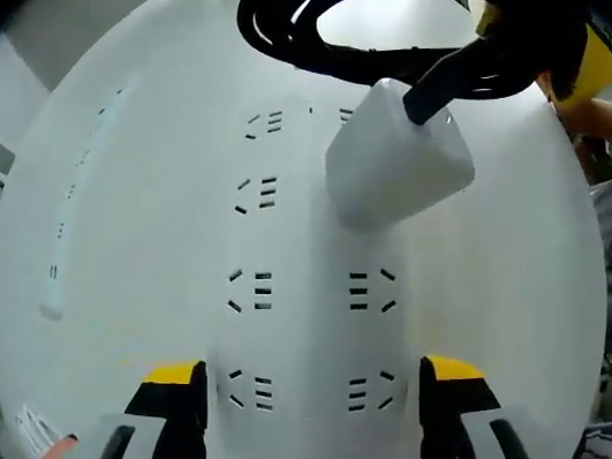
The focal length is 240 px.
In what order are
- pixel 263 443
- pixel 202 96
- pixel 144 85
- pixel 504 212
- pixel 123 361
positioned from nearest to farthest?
pixel 263 443, pixel 123 361, pixel 504 212, pixel 202 96, pixel 144 85

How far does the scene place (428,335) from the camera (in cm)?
11.6

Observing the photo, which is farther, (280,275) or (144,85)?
(144,85)

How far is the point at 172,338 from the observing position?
12.2 cm

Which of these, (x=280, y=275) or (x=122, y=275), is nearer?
(x=280, y=275)

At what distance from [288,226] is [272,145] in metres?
0.046

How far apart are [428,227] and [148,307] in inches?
7.25

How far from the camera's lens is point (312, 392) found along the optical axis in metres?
0.084

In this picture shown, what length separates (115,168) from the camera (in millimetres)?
168

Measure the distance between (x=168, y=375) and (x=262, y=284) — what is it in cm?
5.7

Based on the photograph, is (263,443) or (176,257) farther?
(176,257)

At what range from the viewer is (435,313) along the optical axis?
0.119 metres

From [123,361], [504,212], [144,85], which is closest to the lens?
[123,361]

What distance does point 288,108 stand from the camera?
0.418ft

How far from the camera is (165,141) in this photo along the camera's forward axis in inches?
6.71

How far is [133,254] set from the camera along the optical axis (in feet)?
0.461

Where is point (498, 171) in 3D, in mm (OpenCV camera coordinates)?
(154, -51, 148)

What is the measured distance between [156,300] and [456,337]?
18.7cm

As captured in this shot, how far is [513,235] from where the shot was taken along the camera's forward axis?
0.429 feet

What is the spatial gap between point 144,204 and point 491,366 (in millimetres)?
267

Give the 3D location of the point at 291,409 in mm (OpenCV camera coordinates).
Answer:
(-6, 75, 81)

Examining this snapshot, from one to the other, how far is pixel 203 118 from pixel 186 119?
18 millimetres

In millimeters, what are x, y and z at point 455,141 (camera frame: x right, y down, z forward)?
(49, -30, 66)
